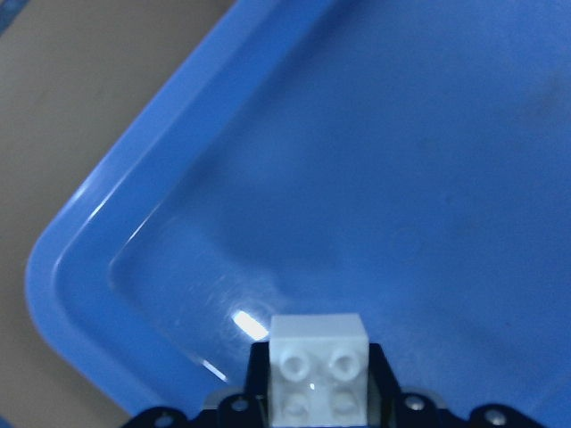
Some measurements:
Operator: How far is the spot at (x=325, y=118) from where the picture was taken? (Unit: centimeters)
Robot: 20.4 cm
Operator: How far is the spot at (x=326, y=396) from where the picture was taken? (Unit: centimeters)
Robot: 13.8 cm
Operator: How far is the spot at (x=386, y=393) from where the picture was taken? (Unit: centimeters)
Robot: 12.1 cm
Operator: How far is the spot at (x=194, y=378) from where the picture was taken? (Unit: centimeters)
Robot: 21.8 cm
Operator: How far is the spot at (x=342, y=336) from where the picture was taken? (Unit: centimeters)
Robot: 13.9 cm
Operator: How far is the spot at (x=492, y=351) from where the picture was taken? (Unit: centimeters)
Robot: 21.3 cm
